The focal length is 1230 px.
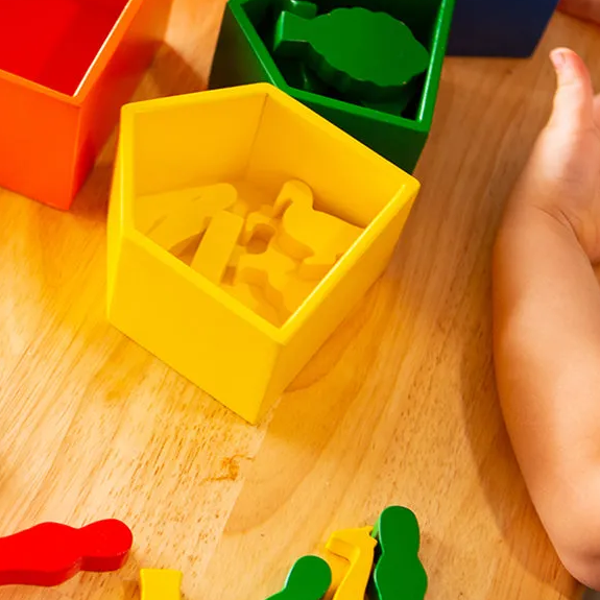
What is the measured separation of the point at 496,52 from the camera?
2.70 feet

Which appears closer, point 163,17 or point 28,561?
point 28,561

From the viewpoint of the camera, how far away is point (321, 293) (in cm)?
61

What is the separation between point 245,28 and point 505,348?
0.23 metres

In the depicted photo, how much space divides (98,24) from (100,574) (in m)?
0.34

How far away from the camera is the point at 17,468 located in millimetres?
612

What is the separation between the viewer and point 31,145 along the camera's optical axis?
65 cm

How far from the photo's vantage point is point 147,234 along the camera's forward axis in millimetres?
663

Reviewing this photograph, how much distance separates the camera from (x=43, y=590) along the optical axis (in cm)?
59

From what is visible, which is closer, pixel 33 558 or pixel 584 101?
pixel 33 558

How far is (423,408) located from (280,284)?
0.10 metres

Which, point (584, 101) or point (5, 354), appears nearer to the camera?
point (5, 354)

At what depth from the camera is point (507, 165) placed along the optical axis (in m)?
0.78

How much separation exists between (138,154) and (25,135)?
6 centimetres

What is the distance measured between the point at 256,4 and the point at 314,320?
21 centimetres

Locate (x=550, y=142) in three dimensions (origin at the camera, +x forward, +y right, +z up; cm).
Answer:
(77, 16, 10)

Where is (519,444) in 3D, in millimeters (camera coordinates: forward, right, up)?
(670, 120, -79)

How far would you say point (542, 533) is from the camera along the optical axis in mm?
658

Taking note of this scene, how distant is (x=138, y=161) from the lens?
2.14 feet

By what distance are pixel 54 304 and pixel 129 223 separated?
0.09 meters

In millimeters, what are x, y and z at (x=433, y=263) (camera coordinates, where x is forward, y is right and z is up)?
(731, 80, 22)
